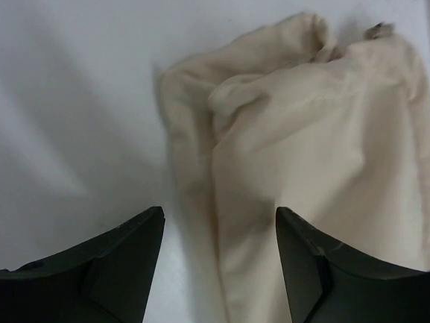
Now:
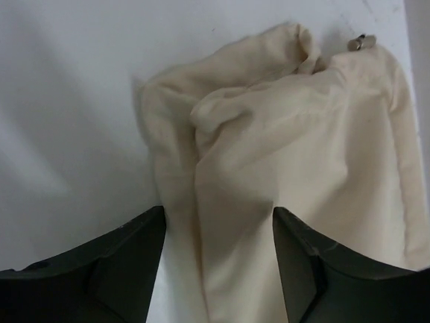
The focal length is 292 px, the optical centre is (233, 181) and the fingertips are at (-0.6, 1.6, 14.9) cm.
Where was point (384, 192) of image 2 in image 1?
[401, 183]
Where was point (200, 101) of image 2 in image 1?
[218, 86]
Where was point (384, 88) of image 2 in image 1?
[402, 77]
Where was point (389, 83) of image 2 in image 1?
[407, 72]
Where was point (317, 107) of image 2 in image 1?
[333, 93]
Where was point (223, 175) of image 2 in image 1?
[239, 158]
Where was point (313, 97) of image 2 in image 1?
[328, 82]
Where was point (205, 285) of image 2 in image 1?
[221, 267]
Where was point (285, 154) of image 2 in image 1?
[299, 138]
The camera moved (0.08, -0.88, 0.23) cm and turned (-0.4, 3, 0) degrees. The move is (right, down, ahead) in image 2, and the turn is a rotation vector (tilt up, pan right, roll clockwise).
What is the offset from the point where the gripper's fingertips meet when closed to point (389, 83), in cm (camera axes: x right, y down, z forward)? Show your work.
Match in image 1: (407, 72)
Lens distortion: small
With the camera's turn undone = (407, 72) rotated by (0.4, -3, 0) degrees = (387, 73)
Disparity in y = 73 − 83 = -10 px
Pixels from centre = 73 − 181 = -108 px
Depth = (focal length × move down − pixels from centre × move ahead) / disparity = (292 × (-0.88) − (-108) × 0.23) / (-10) = (-256.96 − (-24.84)) / (-10) = -232.12 / (-10) = 23.2 cm
Right of the camera = (x − centre x) × depth / focal length = (389 − 233) × 23.2 / 292 = 12.4 cm
Down from the camera = (y − centre y) × depth / focal length = (83 − 181) × 23.2 / 292 = -7.8 cm
Offset = (right, down, depth) − fingertips = (12.4, -7.8, 23.2) − (-0.6, 1.6, 14.9) = (13.0, -9.4, 8.3) cm
Between the fingers? no
